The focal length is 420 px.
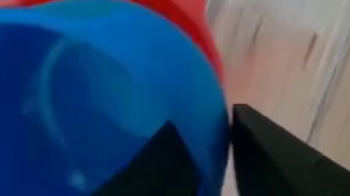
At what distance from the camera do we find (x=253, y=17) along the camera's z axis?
190 millimetres

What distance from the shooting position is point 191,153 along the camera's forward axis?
80mm

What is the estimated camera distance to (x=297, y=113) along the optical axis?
0.202 meters

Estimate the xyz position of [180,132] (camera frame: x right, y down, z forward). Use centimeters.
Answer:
(0.1, 0.7, 8.5)

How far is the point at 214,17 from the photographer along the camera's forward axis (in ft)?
0.622

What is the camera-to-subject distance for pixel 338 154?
0.207m

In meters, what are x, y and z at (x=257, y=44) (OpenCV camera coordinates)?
(0.038, -0.025, 0.193)

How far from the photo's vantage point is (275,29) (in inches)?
7.53

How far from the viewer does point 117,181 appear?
68mm

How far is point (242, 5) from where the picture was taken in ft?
0.619

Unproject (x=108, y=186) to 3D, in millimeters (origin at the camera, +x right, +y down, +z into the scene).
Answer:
(-10, 14, 66)

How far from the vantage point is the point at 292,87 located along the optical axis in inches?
7.81
